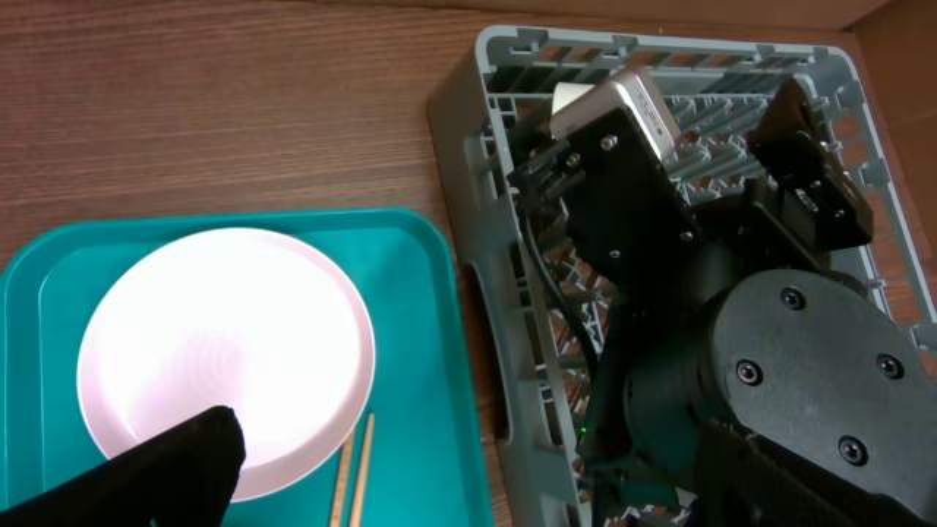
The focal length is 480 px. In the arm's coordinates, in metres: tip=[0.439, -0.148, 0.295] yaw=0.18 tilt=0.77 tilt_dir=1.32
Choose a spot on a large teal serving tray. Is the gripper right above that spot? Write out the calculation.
Large teal serving tray: at (428, 482)
Where the gripper would land: (321, 390)
Gap right in the picture ≈ 0.088 m
Gap up in the picture ≈ -0.071 m
Picture right, in the arm's axes = (cos(yaw), sin(yaw)) = (cos(0.18), sin(0.18)) = (0.984, 0.179)
Picture up, in the arm's axes = (-sin(yaw), cos(yaw)) = (-0.179, 0.984)
Move = gap right · picture right + gap up · picture up = 0.088 · (0.984, 0.179) + (-0.071) · (-0.179, 0.984) = (0.099, -0.054) m
New position = tip + move = (0.439, -0.148) + (0.099, -0.054) = (0.538, -0.202) m
Distance to move = √(0.099² + (-0.054)²) = 0.113 m
Lined up (within 0.02 m)? 0.113 ≥ 0.02, so no
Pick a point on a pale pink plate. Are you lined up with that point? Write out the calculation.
Pale pink plate: at (229, 324)
Where the gripper would land: (321, 390)
Gap right in the picture ≈ -0.068 m
Gap up in the picture ≈ 0.046 m
Picture right, in the arm's axes = (cos(yaw), sin(yaw)) = (cos(0.18), sin(0.18)) = (0.984, 0.179)
Picture up, in the arm's axes = (-sin(yaw), cos(yaw)) = (-0.179, 0.984)
Move = gap right · picture right + gap up · picture up = -0.068 · (0.984, 0.179) + 0.046 · (-0.179, 0.984) = (-0.075, 0.033) m
New position = tip + move = (0.439, -0.148) + (-0.075, 0.033) = (0.364, -0.115) m
Distance to move = √((-0.075)² + 0.033²) = 0.082 m
Lined up (within 0.02 m)? 0.082 ≥ 0.02, so no
